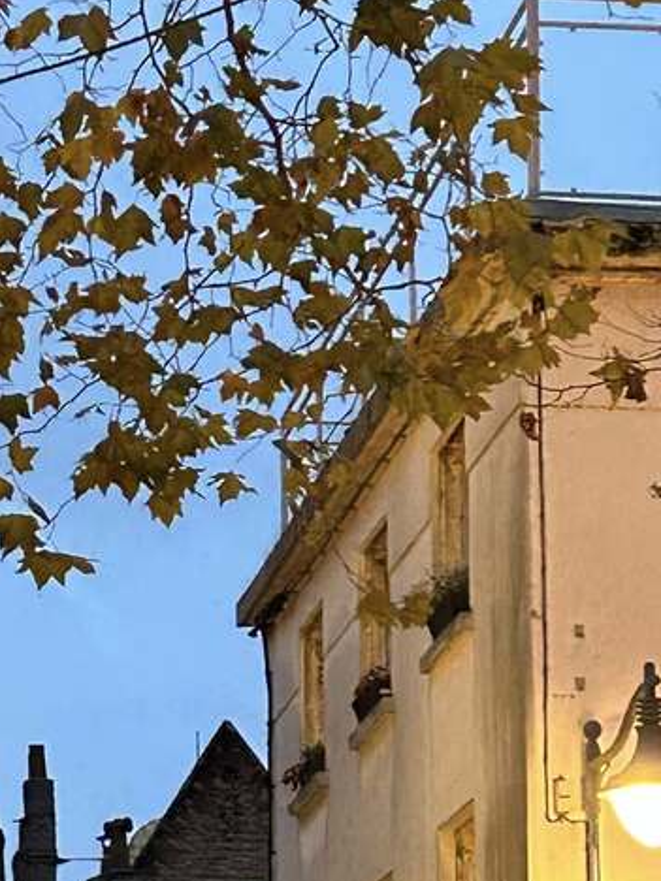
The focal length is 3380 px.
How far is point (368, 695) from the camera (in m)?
22.20
